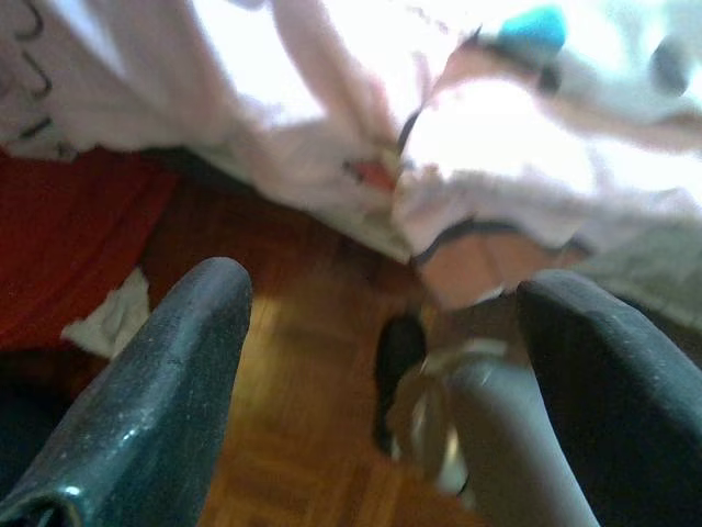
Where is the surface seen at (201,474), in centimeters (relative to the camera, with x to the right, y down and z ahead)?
(-2.4, 3.5, 7.2)

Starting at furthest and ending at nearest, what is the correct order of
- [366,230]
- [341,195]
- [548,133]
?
[366,230]
[341,195]
[548,133]

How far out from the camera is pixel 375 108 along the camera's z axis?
23.5 cm

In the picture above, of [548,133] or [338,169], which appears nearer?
[548,133]

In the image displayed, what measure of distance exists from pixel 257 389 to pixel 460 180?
54.1 centimetres

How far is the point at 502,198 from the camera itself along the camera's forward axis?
21.7 centimetres

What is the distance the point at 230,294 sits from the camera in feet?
0.277

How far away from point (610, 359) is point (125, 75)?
0.949 ft

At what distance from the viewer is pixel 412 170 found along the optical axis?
0.743ft

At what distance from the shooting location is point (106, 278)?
0.606 metres

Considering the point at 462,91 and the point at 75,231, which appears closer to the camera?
the point at 462,91

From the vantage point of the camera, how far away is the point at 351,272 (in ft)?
2.192

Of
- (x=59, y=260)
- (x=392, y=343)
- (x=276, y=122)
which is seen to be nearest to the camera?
(x=276, y=122)

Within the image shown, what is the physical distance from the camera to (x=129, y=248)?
0.626 metres

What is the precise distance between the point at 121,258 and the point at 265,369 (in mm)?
261

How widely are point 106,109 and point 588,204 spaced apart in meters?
0.308

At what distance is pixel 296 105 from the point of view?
24.6 centimetres

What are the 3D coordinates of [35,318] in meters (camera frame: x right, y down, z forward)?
(-0.380, 0.068, 0.531)

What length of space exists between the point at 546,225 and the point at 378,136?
100 mm

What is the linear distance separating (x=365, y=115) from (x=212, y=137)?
106 millimetres

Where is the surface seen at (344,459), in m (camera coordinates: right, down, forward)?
(-0.008, 0.293, 0.654)

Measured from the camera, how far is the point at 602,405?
0.070 meters

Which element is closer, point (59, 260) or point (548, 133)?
point (548, 133)
